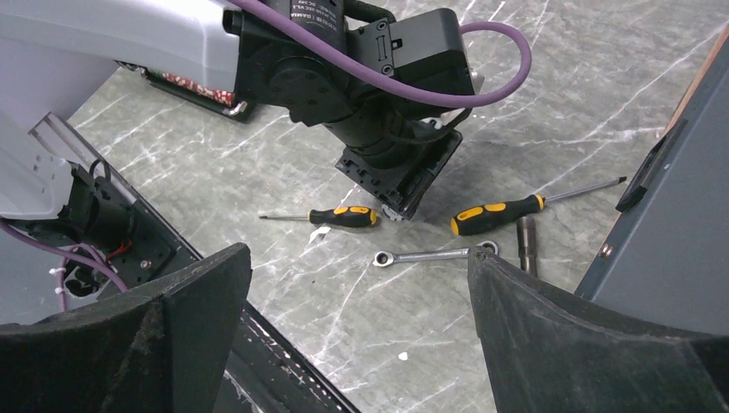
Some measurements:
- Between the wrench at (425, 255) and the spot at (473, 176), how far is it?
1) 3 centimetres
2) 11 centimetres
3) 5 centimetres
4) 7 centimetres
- 2
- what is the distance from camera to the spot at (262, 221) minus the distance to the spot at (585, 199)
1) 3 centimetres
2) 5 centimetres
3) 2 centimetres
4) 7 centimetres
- 4
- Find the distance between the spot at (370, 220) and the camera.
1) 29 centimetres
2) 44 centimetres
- 2
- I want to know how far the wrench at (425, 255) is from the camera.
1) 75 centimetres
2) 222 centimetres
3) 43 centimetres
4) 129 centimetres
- 3
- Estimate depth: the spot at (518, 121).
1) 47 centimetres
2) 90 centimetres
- 1
